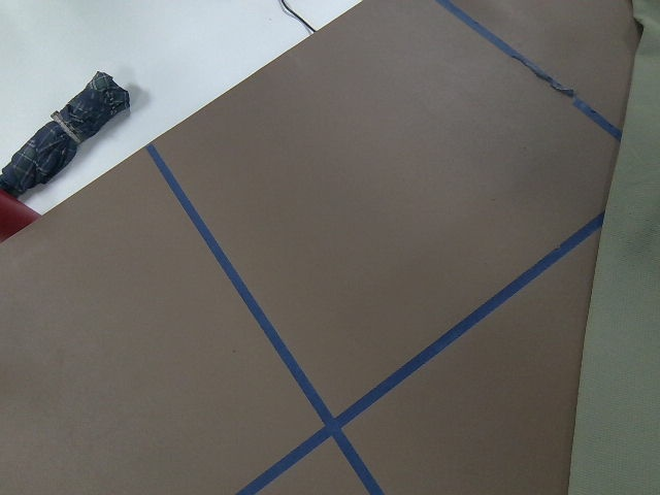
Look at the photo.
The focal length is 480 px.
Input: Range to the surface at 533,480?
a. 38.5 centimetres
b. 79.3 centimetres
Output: a
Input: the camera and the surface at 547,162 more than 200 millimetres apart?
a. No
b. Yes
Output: b
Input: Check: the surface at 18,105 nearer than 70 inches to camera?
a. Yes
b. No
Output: a
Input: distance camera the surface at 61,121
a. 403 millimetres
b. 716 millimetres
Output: b
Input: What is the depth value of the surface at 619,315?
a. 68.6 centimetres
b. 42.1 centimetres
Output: b
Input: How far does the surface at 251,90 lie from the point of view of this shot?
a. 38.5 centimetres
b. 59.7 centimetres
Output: b
